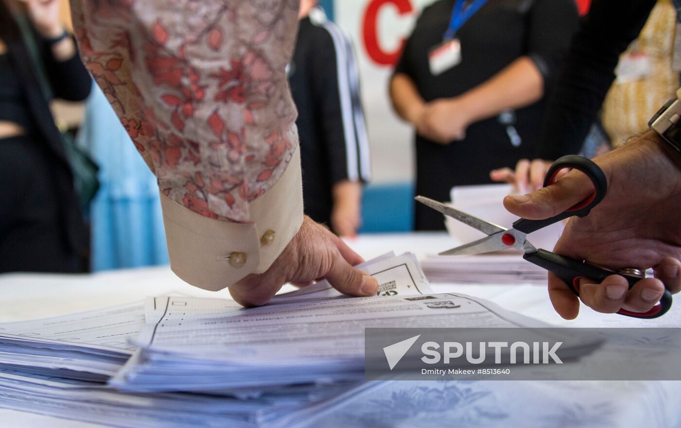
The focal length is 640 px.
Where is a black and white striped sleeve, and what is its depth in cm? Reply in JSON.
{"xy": [341, 107], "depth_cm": 148.3}
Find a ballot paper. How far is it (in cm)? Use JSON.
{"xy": [290, 332], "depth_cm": 39.9}
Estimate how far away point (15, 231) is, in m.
1.271
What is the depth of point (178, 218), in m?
0.439
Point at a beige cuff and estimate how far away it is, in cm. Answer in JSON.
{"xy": [230, 240], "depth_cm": 43.3}
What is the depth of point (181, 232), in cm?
44.3
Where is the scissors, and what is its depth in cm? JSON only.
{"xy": [530, 226], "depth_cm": 48.4}
